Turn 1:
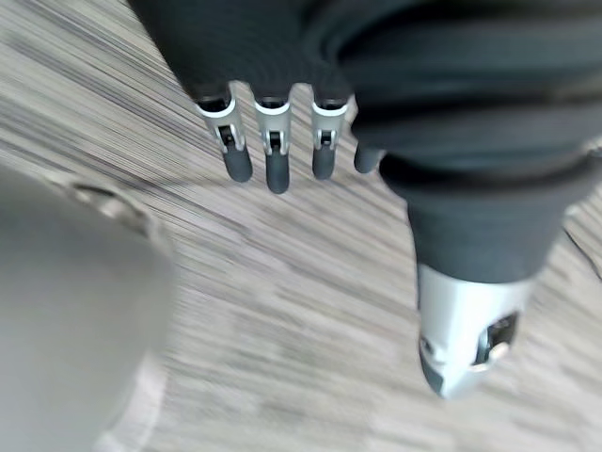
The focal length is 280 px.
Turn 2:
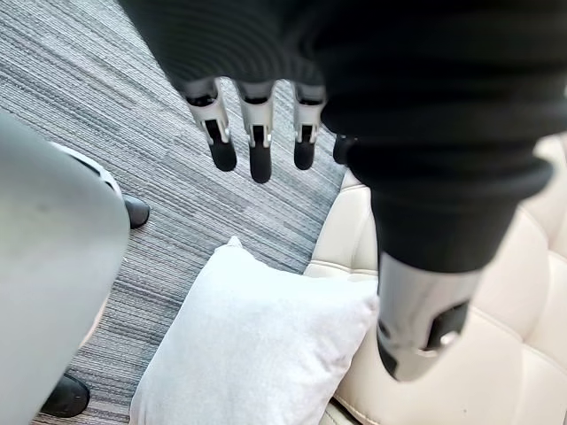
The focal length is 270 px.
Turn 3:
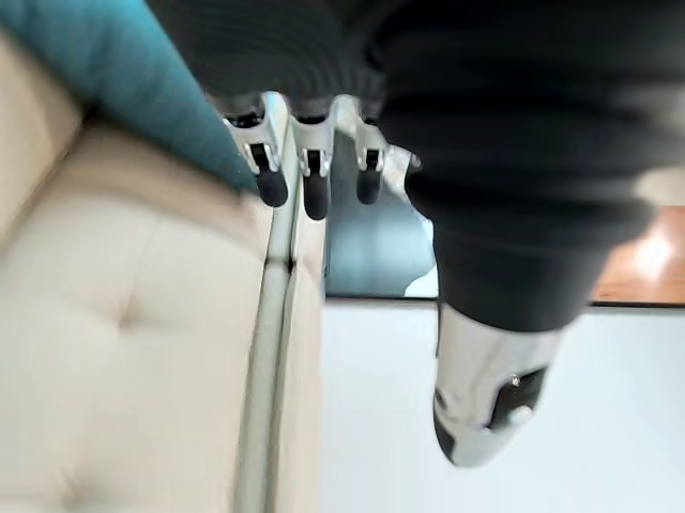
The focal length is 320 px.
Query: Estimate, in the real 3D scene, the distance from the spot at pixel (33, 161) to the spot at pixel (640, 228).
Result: 24.1 in.
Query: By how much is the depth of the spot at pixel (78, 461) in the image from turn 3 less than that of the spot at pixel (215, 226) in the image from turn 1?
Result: 9.1 in.
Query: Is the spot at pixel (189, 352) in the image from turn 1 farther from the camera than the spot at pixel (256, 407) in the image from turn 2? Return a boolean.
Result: True
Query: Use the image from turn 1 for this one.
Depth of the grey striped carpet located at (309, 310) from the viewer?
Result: 24.7 in.
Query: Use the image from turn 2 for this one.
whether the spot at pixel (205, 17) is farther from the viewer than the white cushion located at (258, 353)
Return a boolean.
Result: False
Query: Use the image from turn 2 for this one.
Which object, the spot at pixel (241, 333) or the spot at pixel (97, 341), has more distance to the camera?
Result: The spot at pixel (97, 341).
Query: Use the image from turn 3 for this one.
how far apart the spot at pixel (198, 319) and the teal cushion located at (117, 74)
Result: 13.5 in.
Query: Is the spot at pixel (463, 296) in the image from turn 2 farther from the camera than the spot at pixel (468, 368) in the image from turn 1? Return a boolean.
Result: False
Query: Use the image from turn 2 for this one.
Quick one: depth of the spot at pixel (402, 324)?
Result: 3.3 in.
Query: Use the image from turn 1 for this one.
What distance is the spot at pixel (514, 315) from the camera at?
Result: 4.8 in.
